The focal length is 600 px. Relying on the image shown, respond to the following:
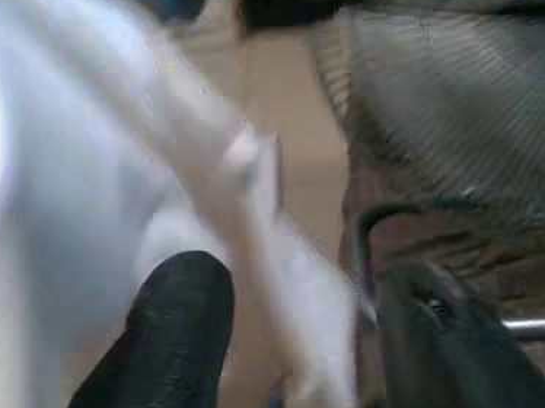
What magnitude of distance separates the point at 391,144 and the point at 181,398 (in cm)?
47.3

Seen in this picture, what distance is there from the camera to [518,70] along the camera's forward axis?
0.49 m

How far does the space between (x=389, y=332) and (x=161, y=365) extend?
4.0 centimetres

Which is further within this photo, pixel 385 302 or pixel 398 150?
pixel 398 150

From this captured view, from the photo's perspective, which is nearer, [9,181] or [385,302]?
[9,181]

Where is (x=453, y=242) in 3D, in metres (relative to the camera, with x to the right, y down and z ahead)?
(0.205, 0.045, 0.674)

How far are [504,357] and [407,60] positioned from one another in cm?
44.1

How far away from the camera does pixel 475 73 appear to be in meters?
0.49

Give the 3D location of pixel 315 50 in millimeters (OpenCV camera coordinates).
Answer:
(37, -135, 531)

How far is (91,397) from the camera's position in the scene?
63 mm

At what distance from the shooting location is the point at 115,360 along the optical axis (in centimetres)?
6.7

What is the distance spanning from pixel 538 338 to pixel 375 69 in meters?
0.32

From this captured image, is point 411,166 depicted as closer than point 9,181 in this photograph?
No

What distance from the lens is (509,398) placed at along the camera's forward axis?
0.06m

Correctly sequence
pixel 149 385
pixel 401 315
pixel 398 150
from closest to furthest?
pixel 149 385 < pixel 401 315 < pixel 398 150

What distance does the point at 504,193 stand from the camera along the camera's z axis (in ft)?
1.70

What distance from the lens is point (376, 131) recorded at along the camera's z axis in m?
0.52

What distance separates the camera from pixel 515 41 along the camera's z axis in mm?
493

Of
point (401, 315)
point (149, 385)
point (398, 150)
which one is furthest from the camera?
point (398, 150)

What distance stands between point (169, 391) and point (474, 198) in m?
0.49

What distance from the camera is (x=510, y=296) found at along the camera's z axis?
0.65 metres

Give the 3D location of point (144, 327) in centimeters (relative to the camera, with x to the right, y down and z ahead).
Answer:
(-1.6, 1.5, 7.1)

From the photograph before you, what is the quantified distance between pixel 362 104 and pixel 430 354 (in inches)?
17.71
